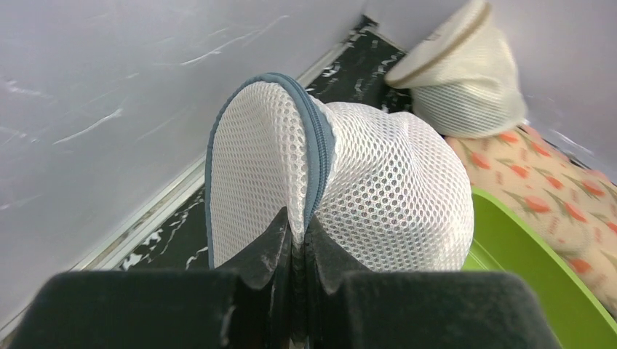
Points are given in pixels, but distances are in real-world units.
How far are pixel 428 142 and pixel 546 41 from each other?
392 millimetres

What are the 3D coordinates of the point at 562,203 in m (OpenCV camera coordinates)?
(0.318, 0.032, 0.381)

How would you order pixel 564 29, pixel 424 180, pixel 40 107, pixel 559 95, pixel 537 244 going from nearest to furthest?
pixel 424 180
pixel 40 107
pixel 537 244
pixel 564 29
pixel 559 95

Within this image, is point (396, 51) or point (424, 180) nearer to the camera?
point (424, 180)

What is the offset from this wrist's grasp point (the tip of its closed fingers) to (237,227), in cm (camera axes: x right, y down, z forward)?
(-3.3, 0.8, 1.9)

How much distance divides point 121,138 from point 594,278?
538 mm

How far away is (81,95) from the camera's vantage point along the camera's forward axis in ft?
0.81

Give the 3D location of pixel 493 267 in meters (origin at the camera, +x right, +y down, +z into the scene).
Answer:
(0.239, 0.114, 0.391)

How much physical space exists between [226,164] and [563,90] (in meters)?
0.52

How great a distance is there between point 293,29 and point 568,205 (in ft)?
1.36

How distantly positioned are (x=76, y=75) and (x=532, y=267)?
0.48 m

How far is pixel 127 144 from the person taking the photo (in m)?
0.32

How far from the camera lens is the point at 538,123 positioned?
507 mm

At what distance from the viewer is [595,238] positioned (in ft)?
1.18

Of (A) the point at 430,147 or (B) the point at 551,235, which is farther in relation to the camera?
(B) the point at 551,235

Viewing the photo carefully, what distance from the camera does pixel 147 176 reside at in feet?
1.23

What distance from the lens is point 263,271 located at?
3.05 inches

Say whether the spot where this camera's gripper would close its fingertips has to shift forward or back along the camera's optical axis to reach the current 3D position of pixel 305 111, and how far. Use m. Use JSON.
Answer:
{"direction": "back", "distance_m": 0.024}

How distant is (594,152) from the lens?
487 millimetres

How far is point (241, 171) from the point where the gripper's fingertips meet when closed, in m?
0.04

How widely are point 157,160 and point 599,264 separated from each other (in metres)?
0.52

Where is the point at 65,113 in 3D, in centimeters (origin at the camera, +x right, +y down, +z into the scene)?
(-18.7, -5.1, 24.5)

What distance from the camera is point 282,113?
0.13 m

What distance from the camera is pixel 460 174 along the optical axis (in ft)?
0.58

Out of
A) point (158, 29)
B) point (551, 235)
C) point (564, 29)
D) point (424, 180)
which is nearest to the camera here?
point (424, 180)

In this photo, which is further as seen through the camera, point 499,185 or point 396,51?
point 396,51

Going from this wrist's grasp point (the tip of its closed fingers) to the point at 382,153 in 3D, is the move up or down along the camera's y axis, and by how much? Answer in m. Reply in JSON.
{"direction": "up", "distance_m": 0.030}
